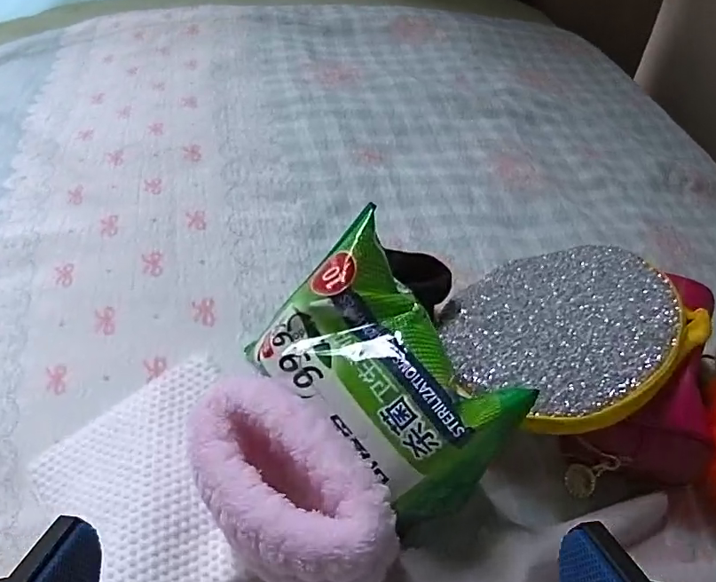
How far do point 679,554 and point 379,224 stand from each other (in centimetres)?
22.1

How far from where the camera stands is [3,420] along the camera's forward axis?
0.658ft

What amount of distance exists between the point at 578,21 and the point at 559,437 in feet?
2.090

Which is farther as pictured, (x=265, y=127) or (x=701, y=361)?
(x=265, y=127)

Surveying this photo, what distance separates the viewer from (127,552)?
16.8 centimetres

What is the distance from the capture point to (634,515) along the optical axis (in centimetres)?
18.5

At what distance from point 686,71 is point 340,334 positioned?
0.673 metres

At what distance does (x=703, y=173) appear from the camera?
377mm

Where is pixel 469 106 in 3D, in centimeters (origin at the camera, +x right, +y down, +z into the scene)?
(8.2, -13.6, 38.0)

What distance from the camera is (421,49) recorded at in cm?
43.6

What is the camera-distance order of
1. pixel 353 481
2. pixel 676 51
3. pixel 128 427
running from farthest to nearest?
pixel 676 51 → pixel 128 427 → pixel 353 481

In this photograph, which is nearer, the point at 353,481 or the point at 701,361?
the point at 353,481

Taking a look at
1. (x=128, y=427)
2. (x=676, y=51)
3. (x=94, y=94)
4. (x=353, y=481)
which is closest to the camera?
(x=353, y=481)

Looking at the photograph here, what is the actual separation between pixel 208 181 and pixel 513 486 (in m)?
0.228

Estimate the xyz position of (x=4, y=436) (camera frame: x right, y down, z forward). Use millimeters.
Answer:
(-154, 59, 196)

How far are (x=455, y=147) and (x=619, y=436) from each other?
0.222 m

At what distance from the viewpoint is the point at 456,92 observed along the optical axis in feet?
1.281

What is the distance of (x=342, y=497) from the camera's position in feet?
0.469

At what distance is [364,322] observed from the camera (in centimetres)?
17.4

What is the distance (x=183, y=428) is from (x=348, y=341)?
3.40 inches

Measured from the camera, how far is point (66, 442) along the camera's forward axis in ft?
0.648

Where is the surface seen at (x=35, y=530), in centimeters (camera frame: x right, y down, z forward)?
(-12.8, 9.1, 17.4)

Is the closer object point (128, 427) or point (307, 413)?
point (307, 413)
